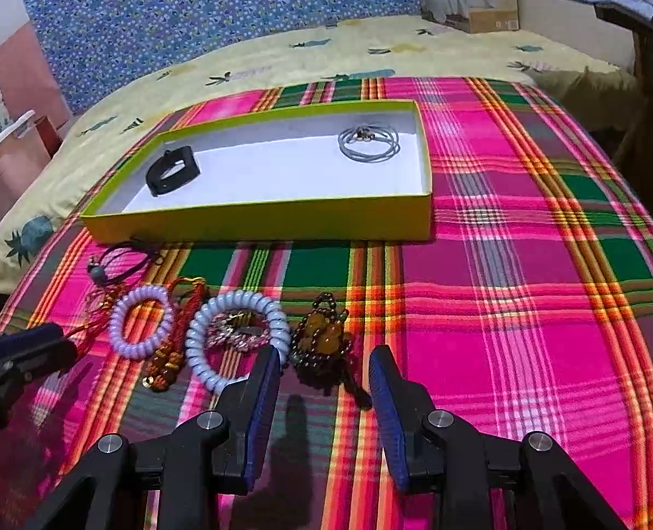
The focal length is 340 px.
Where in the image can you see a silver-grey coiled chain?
[371,142]

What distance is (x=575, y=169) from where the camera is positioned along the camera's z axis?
225 mm

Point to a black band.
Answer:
(172, 172)

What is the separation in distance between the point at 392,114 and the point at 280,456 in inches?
10.87

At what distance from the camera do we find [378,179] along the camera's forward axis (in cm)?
24.4

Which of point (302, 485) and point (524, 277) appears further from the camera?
point (524, 277)

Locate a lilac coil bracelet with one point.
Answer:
[142,323]

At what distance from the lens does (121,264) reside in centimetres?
22.8

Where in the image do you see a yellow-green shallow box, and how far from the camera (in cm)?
[259, 222], 20.2 cm

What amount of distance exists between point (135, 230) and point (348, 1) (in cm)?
151.9

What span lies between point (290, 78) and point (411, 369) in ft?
2.60

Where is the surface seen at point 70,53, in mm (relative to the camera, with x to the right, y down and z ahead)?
(-1119, -943, 933)

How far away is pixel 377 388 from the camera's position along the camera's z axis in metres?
0.10

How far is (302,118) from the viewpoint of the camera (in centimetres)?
29.9

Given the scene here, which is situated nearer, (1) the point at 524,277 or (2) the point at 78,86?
(1) the point at 524,277

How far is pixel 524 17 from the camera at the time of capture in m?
0.97

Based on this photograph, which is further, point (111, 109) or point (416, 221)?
point (111, 109)

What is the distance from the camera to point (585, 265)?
0.16 m

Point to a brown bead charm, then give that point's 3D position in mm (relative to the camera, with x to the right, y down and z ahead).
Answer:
(324,336), at (-1, 30, 141)

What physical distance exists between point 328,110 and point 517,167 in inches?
6.88

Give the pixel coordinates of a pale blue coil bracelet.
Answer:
(237, 336)

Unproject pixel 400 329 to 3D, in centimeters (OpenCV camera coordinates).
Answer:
(3.6, 3.1, 15.9)

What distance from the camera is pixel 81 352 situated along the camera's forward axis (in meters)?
0.17
